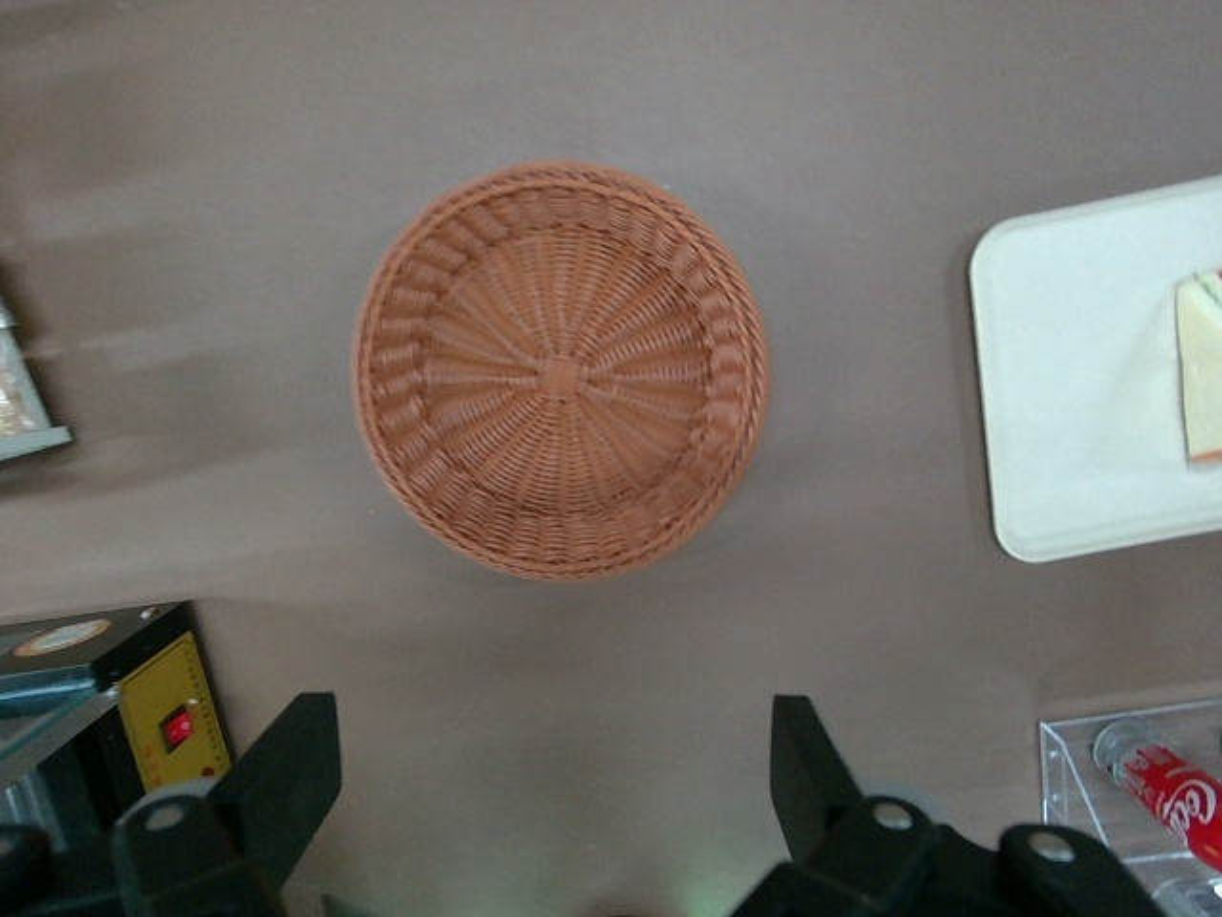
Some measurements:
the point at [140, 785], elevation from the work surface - 109 mm
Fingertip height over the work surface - 427 mm
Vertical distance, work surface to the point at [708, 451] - 34 mm
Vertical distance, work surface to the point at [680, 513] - 45 mm
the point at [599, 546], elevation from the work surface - 37 mm
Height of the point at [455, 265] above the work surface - 21 mm
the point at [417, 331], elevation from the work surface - 19 mm
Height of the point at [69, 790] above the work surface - 145 mm
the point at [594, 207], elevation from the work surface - 39 mm
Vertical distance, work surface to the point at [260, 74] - 0 mm
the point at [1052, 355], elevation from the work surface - 0 mm
